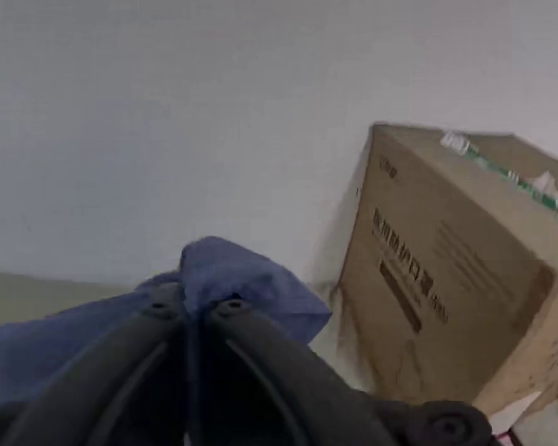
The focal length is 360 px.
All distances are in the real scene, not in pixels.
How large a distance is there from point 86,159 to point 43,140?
121 mm

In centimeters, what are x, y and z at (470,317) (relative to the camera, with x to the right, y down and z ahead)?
(32.9, 17.2, 55.7)

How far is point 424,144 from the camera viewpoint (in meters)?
0.799

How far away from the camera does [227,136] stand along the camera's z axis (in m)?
0.806

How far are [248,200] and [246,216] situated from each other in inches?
1.89

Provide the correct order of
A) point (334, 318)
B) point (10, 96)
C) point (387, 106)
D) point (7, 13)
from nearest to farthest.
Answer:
point (7, 13)
point (10, 96)
point (387, 106)
point (334, 318)

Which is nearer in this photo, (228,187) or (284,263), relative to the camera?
(228,187)

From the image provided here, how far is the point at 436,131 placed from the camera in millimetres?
917

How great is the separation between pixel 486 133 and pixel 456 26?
1.077 feet

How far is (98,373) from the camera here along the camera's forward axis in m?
0.065

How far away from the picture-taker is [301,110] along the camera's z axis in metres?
0.814

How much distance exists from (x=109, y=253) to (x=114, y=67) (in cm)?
50.7

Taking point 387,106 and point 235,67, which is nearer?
point 235,67

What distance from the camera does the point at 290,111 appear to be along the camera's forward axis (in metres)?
0.808

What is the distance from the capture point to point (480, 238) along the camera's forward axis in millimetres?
546

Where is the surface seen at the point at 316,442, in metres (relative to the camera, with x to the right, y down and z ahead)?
(0.009, 0.039, 0.057)

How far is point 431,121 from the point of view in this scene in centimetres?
90.0

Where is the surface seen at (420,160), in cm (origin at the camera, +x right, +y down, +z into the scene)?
(29.9, -11.5, 70.8)

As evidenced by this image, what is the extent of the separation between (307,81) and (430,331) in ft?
1.965

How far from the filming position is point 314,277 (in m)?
1.099

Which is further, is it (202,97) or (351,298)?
(351,298)

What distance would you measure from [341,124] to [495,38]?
532 mm

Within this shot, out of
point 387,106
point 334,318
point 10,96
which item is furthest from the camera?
point 334,318
